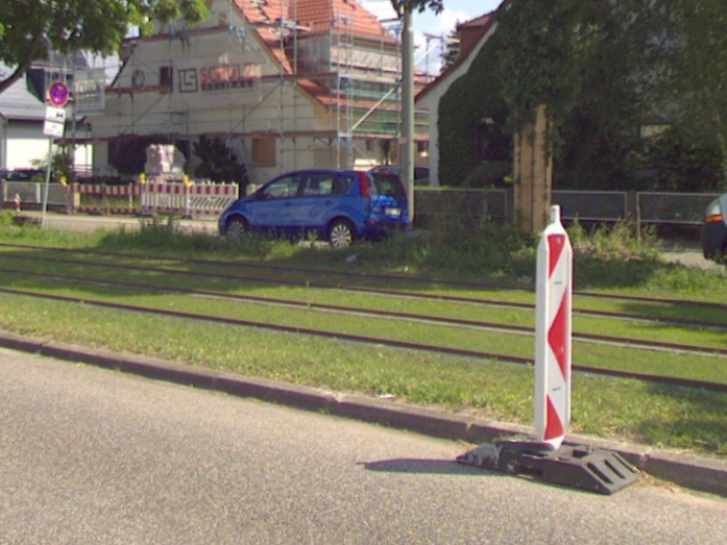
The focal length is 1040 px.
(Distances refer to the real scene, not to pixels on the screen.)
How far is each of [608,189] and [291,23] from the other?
1917 cm

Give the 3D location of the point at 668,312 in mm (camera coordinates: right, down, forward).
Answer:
(3184, 381, 11356)

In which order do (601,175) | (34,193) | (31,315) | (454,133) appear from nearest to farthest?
(31,315) < (601,175) < (454,133) < (34,193)

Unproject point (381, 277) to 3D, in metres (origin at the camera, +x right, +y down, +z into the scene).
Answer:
(0.23, 0.05, 14.90)

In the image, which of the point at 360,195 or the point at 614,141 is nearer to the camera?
the point at 360,195

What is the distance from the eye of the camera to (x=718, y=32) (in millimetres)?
26044

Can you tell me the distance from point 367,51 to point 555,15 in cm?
2365

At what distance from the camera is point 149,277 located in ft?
48.9

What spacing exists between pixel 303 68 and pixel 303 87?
1570 mm

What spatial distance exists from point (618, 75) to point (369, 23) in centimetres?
2526

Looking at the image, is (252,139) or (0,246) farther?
(252,139)

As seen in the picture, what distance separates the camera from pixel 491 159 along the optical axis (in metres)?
30.6

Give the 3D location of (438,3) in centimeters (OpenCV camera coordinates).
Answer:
(140, -489, 1924)

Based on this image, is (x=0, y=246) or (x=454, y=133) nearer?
(x=0, y=246)

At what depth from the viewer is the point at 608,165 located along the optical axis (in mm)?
25192

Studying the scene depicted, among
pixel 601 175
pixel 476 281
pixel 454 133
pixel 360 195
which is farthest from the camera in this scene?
pixel 454 133

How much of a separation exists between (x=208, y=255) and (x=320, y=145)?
19.3 meters

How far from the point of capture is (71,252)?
19.4 m

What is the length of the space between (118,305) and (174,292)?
128 cm

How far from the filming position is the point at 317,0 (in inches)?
1609

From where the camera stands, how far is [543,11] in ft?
53.5

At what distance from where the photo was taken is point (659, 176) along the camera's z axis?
26.3 m

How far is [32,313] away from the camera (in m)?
10.9
